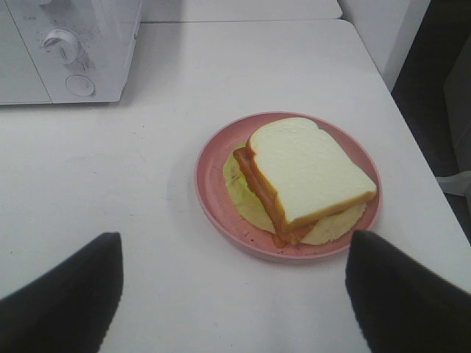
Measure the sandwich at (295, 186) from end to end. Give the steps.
True span ≈ 14.6 cm
Endpoints: (250, 136), (341, 235)
Span in the image = √((341 − 250)² + (235 − 136)²) = 134 px
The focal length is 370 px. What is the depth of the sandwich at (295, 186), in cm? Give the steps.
Depth = focal length × true span / span in the image = 370 × 14.6 / 134 = 40.3 cm
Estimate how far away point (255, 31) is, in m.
0.673
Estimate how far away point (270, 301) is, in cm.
35.6
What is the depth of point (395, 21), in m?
0.539
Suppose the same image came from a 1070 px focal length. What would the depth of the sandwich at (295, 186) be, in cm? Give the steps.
Depth = focal length × true span / span in the image = 1070 × 14.6 / 134 = 116.6 cm
